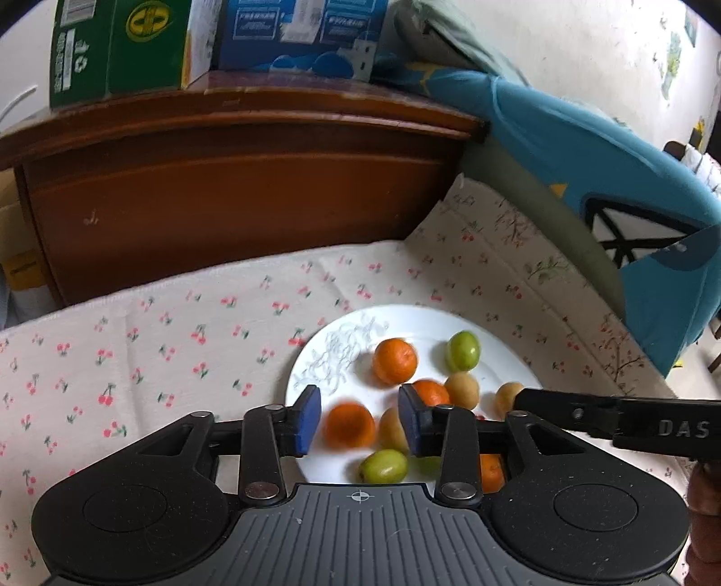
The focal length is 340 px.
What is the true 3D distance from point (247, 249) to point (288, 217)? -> Point (288, 217) lies at a distance from point (247, 249) of about 5.2 centimetres.
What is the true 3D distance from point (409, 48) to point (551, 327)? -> Point (551, 327) lies at a distance from point (409, 48) of about 45.2 centimetres.
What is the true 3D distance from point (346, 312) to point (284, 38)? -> Point (284, 38) lies at a distance from point (346, 312) of about 40.9 centimetres.
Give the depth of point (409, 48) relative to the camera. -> The z-distance from the camera to point (409, 48) is 40.1 centimetres.
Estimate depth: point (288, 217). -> In this image, the depth of point (288, 217) is roughly 31.6 centimetres.
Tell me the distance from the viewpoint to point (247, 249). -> Point (247, 249) has a depth from the camera of 31.8 centimetres.
